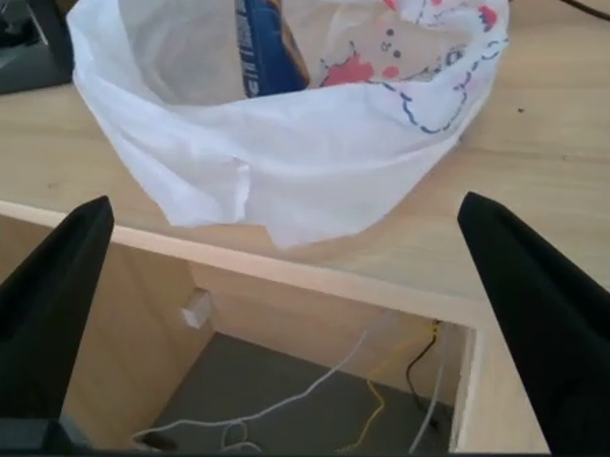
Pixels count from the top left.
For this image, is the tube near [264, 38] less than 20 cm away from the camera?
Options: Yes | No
No
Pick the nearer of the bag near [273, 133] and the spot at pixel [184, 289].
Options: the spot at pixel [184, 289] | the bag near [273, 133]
the bag near [273, 133]
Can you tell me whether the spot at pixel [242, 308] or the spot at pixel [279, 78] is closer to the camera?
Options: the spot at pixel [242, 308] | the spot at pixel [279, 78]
the spot at pixel [279, 78]
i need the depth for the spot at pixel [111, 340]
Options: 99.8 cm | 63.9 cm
99.8 cm
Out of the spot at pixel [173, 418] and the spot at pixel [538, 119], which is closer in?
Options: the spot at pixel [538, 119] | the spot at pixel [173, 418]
the spot at pixel [538, 119]
